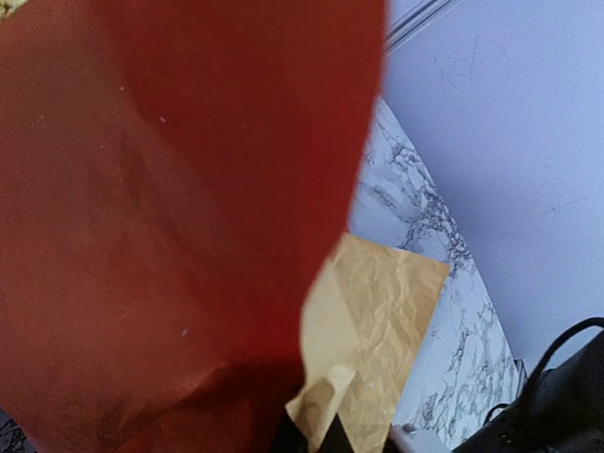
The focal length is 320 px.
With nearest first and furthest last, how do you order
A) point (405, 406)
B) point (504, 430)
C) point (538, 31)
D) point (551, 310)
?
point (504, 430)
point (405, 406)
point (538, 31)
point (551, 310)

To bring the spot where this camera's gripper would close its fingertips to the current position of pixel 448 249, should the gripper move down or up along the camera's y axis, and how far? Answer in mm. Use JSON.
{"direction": "up", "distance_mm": 28}

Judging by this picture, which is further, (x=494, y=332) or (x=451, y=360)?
(x=494, y=332)

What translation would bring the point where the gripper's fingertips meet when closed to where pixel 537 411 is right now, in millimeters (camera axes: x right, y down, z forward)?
(123, 44, 30)

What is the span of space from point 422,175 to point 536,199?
0.756ft

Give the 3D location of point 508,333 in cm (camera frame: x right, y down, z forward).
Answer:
(41.9, 21.1, 55.5)

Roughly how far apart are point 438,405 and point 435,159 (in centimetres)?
45.9

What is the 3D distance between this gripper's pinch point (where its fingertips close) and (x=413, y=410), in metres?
0.220

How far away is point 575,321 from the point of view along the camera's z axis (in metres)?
0.461

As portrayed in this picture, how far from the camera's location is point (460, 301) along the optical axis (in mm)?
409

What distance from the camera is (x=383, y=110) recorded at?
51.5cm

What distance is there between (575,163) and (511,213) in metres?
0.157

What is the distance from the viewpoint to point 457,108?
1.748 ft

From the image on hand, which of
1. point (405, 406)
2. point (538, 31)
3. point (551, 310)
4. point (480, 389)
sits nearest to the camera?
point (405, 406)

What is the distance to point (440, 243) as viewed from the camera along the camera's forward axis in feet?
1.431

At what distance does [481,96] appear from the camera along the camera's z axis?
0.497m

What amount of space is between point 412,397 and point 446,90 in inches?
21.16

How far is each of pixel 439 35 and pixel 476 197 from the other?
0.331m

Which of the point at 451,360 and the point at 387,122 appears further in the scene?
the point at 387,122

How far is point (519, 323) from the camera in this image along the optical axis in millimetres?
537

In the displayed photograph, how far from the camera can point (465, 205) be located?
1.854 ft

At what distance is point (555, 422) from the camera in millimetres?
106

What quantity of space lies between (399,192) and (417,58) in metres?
0.345

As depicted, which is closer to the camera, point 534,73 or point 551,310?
point 534,73

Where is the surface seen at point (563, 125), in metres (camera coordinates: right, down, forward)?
(0.452, -0.190, 0.415)

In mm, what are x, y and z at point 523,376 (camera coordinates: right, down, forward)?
(457, 303, 523)
